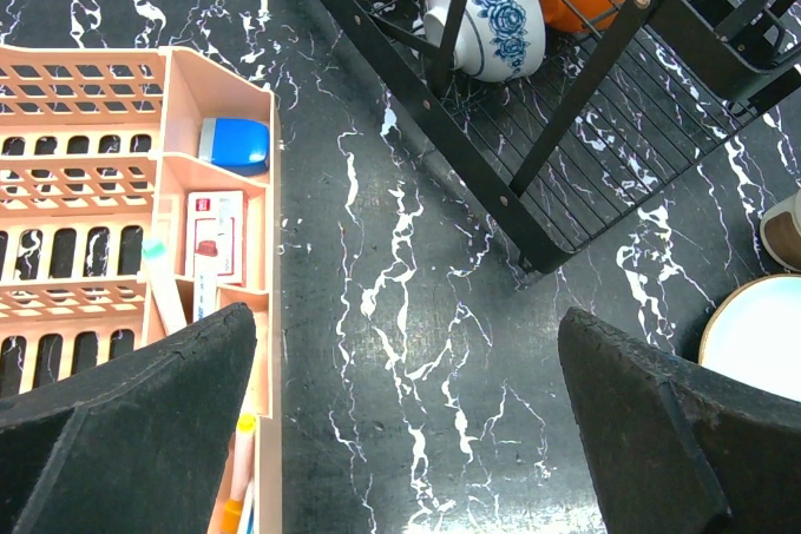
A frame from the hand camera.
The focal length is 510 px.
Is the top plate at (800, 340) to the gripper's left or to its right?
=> To reach the top plate at (800, 340), the hand has to go right.
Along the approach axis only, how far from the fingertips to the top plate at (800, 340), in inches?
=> The approach depth from the fingertips to the top plate at (800, 340) is about 5.0 in.
